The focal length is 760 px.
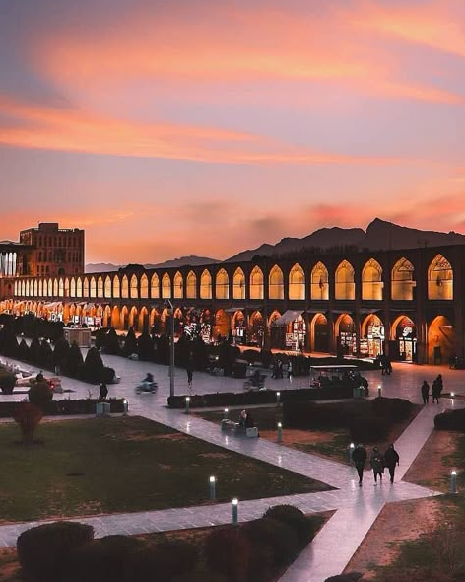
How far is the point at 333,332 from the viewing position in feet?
180

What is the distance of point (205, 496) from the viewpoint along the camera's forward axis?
699 inches

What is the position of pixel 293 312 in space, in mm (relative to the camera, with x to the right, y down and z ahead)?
(4619, 1609, 58041)

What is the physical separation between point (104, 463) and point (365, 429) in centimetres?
845

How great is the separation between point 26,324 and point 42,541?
198 ft

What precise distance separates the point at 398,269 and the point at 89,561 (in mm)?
40741

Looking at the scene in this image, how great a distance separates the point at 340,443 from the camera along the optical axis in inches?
961

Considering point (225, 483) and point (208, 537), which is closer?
point (208, 537)

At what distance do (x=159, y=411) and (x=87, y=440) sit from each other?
5966 millimetres

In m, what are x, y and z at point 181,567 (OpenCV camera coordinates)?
(-0.78, 4.24, 12.01)

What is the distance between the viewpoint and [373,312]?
168 feet

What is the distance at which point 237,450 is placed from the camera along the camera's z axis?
907 inches

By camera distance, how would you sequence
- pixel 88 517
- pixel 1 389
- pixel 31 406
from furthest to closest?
1. pixel 1 389
2. pixel 31 406
3. pixel 88 517

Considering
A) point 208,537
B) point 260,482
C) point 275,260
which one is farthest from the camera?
point 275,260

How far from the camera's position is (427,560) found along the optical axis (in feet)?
44.0

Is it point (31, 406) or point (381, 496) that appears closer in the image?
point (381, 496)

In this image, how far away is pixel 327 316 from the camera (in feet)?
181

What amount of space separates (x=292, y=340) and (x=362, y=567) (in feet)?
149

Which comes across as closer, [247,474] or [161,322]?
[247,474]

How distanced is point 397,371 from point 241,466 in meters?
25.6

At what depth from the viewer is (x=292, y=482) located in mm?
19124

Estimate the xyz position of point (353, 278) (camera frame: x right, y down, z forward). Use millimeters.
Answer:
(8563, -871, 53846)

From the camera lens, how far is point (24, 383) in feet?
128
